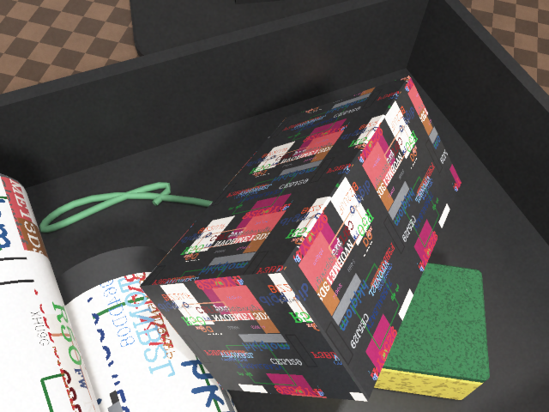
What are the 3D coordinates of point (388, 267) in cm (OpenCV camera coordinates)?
(4.4, 2.4, 22.3)

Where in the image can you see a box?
(313,249)

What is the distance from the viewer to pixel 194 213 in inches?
14.31

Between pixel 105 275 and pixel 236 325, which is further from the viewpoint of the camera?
pixel 105 275

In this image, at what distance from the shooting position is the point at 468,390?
0.959 feet

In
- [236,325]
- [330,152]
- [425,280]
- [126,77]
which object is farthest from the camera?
[126,77]

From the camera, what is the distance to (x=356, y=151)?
0.22 metres

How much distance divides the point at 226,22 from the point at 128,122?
139 mm

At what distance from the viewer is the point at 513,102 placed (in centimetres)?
35.2

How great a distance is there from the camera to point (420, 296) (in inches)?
11.74

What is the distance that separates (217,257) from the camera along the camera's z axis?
0.691 feet

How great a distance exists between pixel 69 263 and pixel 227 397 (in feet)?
0.45

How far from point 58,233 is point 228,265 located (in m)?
0.19

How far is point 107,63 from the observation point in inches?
17.06

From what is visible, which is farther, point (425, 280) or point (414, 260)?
point (425, 280)

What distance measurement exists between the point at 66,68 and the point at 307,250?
12.33 inches

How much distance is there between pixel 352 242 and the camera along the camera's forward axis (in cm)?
20.8

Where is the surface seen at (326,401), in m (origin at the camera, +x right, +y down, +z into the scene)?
(0.027, 0.103, 0.306)
